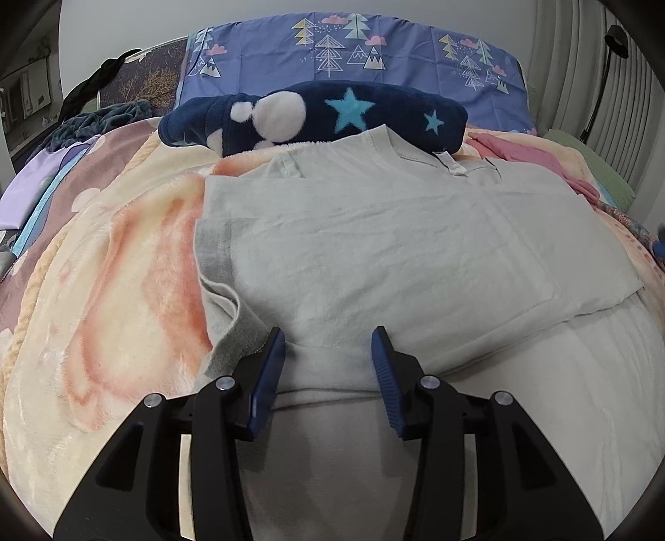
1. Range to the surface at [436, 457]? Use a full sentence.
The surface at [436, 457] lies at roughly 46 millimeters from the camera.
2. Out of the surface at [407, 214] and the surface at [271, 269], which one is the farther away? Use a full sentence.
Of the surface at [407, 214] and the surface at [271, 269], the camera is farther from the surface at [407, 214].
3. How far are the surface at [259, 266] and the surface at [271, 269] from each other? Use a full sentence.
Going straight from the surface at [259, 266] to the surface at [271, 269] covers 8 millimeters.
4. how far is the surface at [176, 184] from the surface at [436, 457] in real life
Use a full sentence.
The straight-line distance between the surface at [436, 457] and the surface at [176, 184] is 241 millimeters.
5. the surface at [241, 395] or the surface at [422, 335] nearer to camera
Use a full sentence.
Looking at the surface at [241, 395] and the surface at [422, 335], what sits nearer the lens is the surface at [241, 395].
